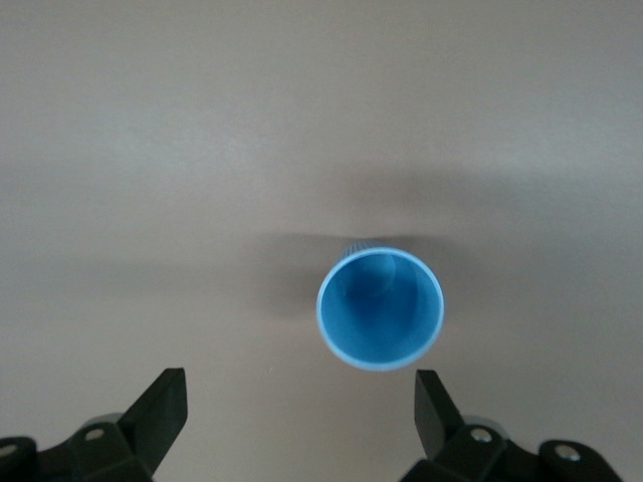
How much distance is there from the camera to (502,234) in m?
0.34

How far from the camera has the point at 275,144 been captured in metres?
0.33

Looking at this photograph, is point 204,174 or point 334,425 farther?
point 334,425

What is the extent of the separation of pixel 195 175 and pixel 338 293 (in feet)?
0.52

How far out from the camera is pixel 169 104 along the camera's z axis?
1.058ft

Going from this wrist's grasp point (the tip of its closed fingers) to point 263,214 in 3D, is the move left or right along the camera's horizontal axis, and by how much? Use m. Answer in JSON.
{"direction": "left", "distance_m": 0.042}

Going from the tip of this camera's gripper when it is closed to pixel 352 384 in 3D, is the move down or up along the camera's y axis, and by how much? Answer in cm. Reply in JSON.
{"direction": "down", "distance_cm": 6.8}

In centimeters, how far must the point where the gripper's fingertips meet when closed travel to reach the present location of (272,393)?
22.0

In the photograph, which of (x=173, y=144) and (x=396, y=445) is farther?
(x=396, y=445)

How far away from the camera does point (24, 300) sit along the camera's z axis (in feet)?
1.16

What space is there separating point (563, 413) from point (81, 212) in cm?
47.9

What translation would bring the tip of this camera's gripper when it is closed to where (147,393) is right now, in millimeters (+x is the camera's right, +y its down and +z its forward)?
(-48, -13, -37)

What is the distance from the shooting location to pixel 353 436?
37.3 cm

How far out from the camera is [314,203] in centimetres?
33.5

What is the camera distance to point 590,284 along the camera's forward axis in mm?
344

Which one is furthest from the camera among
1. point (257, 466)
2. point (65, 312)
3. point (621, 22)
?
point (257, 466)

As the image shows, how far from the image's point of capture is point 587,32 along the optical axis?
12.10 inches

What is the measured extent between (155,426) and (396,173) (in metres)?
0.27

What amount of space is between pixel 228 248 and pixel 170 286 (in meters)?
0.07

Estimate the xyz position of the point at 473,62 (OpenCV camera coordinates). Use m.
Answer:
(0.121, -0.148, 0.313)

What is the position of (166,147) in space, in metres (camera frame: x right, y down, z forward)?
(-0.134, -0.083, 0.329)

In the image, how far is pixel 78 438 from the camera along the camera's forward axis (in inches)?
4.05

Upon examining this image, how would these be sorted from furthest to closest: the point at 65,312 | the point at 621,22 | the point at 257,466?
the point at 257,466 → the point at 65,312 → the point at 621,22

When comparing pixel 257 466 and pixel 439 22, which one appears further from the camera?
pixel 257 466

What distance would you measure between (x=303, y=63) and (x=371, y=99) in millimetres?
62

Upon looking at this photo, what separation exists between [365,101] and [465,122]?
85 millimetres

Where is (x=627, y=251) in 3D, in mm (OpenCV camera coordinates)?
(265, 5, 338)
